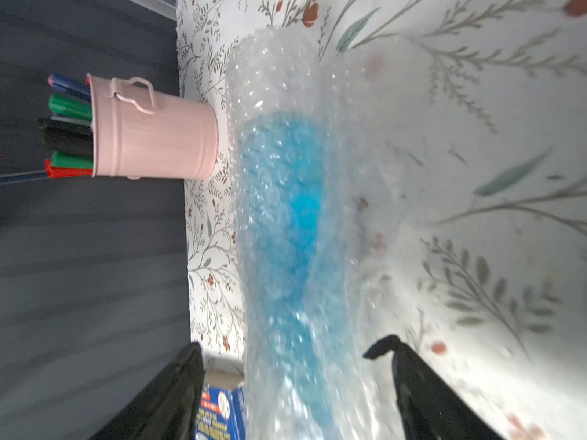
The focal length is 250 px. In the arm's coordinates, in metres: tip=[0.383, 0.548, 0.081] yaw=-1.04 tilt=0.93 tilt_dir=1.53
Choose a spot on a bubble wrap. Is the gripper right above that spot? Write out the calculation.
Bubble wrap: pixel (314, 390)
Where the gripper would land: (388, 312)
Offset right in the image: about -0.011 m
Offset up in the image: about -0.026 m
Image right, in the arm's axes = (cos(yaw), sin(yaw)) = (cos(-1.04), sin(-1.04)) = (0.506, -0.862)
Image up, in the arm's axes = (-sin(yaw), cos(yaw)) = (0.862, 0.506)
Move = offset right * image right + offset up * image up = -0.011 * (0.506, -0.862) + (-0.026) * (0.862, 0.506) = (-0.028, -0.004) m
New position = tip + move = (0.383, 0.548) + (-0.028, -0.004) = (0.355, 0.544) m
Length of the move = sqrt((-0.028)^2 + (-0.004)^2) = 0.028 m
Lined up (within 0.02 m)? 0.028 >= 0.02, so no
